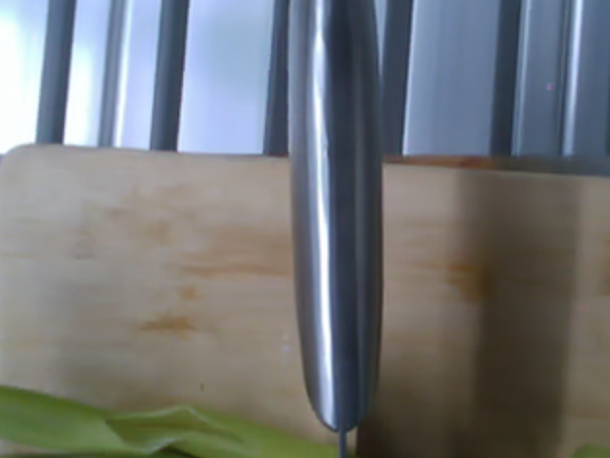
[request] Camera distance of pixel (262, 73)?
[a] 167 mm
[b] 600 mm
[c] 317 mm
[d] 1138 mm
[reply] [c]
[request] Please determine how far apart pixel (262, 73) and pixel (152, 201) are.
[a] 62 mm
[b] 273 mm
[c] 130 mm
[d] 30 mm
[reply] [a]
[request] What distance is pixel (139, 162) from the camera at?
[a] 296 mm
[b] 140 mm
[reply] [a]
[request] Give the depth of pixel (127, 312) relative to the camera.
[a] 291 mm
[b] 206 mm
[reply] [a]
[request] Range to pixel (258, 287)?
[a] 625 mm
[b] 289 mm
[c] 1351 mm
[reply] [b]
[request] What's the distance to pixel (8, 170) from the camera position?
[a] 298 mm
[b] 87 mm
[c] 551 mm
[d] 161 mm
[reply] [a]
[request] Pixel (152, 201) — depth?
[a] 163 mm
[b] 529 mm
[c] 294 mm
[d] 91 mm
[reply] [c]
[request] Pixel (170, 36) closer than 200 mm to the lens?
[a] Yes
[b] No
[reply] [b]
